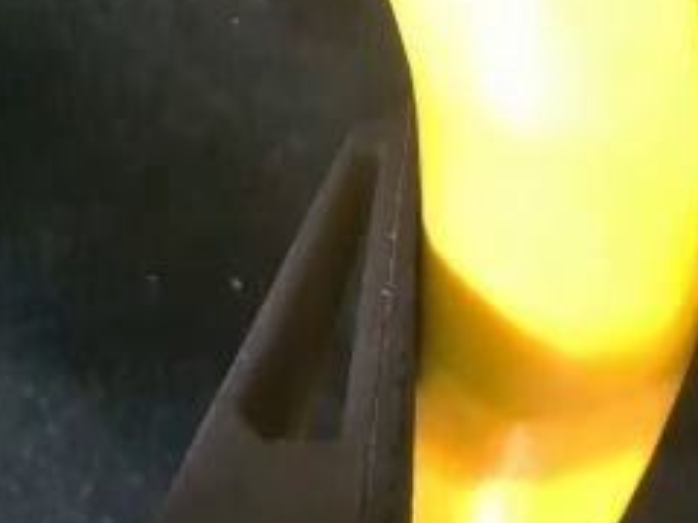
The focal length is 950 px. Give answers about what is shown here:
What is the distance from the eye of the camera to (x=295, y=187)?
12.6 cm

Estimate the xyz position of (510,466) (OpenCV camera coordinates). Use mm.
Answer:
(19, 24, 111)

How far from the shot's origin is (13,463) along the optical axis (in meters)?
0.159

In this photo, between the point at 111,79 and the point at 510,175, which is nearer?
the point at 510,175

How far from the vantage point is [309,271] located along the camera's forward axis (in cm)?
9.7

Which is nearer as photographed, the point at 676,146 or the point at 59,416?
the point at 676,146

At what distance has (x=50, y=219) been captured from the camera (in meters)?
0.137

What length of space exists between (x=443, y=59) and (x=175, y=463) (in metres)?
0.083

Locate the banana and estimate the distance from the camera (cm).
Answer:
(524, 33), 9.2 cm

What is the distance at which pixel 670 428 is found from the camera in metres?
0.130

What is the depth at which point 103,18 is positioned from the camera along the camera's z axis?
12.1cm

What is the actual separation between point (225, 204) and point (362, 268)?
33mm

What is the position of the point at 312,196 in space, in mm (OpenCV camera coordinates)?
(-4, -9, 126)

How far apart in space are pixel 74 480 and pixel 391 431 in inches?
3.59

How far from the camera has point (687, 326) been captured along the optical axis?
102 mm

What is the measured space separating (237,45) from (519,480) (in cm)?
6.3

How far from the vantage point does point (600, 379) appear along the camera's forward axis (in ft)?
0.341

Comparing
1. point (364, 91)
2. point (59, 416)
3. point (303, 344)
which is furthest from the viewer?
point (59, 416)
